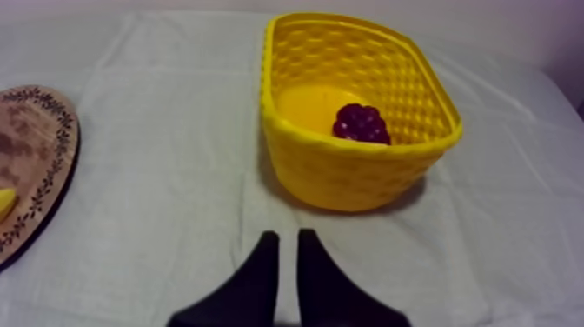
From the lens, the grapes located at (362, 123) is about 33.4cm away.
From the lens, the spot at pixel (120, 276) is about 24.5cm away.
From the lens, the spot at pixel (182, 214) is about 29.5cm away.
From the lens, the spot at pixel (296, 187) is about 29.8cm away.
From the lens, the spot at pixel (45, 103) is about 34.6cm away.
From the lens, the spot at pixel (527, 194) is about 38.3cm away.
